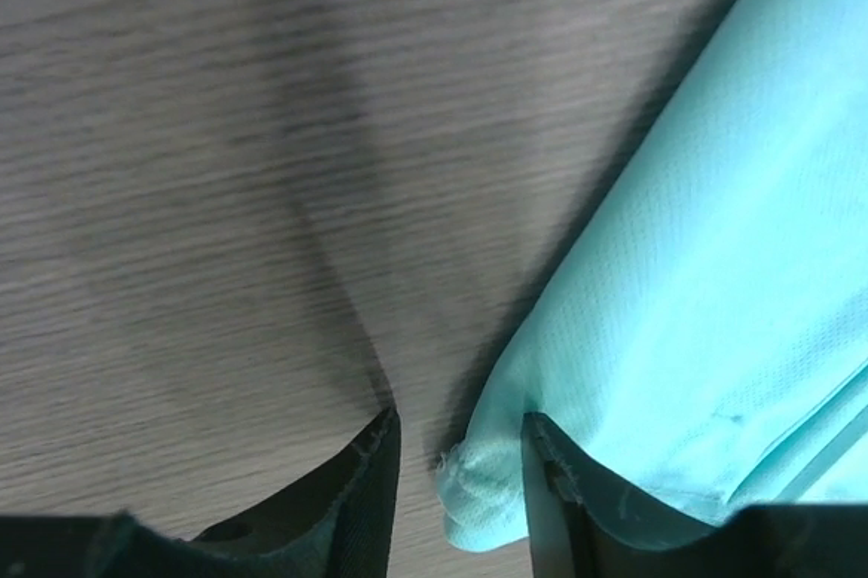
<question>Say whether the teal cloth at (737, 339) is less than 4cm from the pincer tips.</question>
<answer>Nope</answer>
